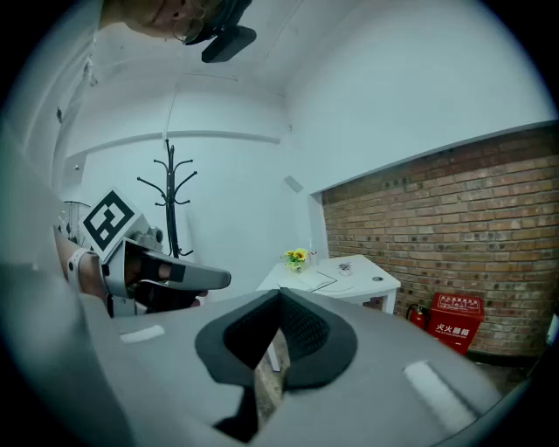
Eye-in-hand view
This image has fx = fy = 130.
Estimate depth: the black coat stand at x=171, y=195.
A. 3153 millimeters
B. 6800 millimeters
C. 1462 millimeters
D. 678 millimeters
D. 678 millimeters

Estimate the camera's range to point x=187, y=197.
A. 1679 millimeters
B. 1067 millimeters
B. 1067 millimeters

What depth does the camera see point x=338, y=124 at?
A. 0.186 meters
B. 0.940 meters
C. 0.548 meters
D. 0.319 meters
B. 0.940 meters

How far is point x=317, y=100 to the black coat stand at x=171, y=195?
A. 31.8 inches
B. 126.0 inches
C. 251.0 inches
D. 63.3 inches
D. 63.3 inches

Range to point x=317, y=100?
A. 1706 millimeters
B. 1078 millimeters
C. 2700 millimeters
B. 1078 millimeters

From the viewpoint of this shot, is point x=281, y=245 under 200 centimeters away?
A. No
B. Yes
B. Yes

